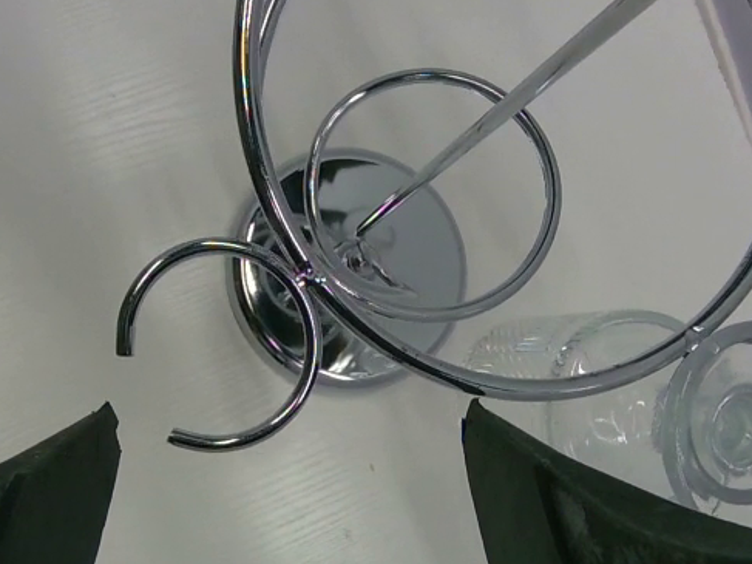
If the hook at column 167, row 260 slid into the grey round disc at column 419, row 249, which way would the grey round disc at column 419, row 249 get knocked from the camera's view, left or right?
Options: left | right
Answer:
right
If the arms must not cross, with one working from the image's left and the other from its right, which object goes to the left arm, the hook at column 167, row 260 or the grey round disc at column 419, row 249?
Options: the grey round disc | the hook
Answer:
the hook
